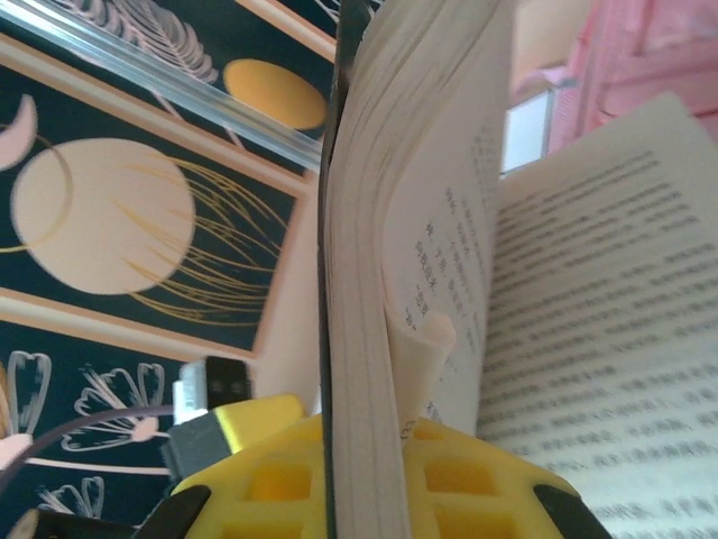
closest to lens, the surface at (x=28, y=281) or the surface at (x=286, y=252)	the surface at (x=28, y=281)
depth at the surface at (x=540, y=155)	51.5 cm
viewer distance to the surface at (x=106, y=322)	68.0 cm
camera depth of the surface at (x=293, y=327)	82.3 cm
the surface at (x=61, y=70) depth (from camera)	67.5 cm
depth at the surface at (x=206, y=175)	78.1 cm
